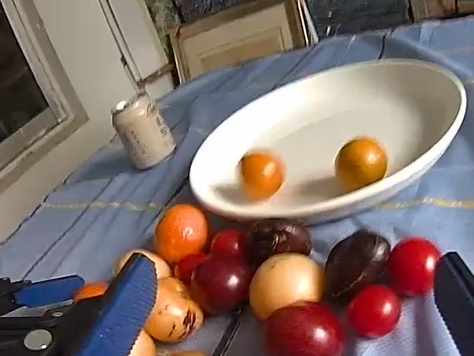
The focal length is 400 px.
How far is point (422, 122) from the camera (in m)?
0.347
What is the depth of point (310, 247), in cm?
25.1
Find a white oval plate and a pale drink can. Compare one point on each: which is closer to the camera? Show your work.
White oval plate: pixel (430, 77), depth ≈ 37.1 cm
Pale drink can: pixel (143, 129), depth ≈ 47.9 cm
Depths: 37.1 < 47.9
Closer to the camera: white oval plate
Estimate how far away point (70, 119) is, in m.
1.412
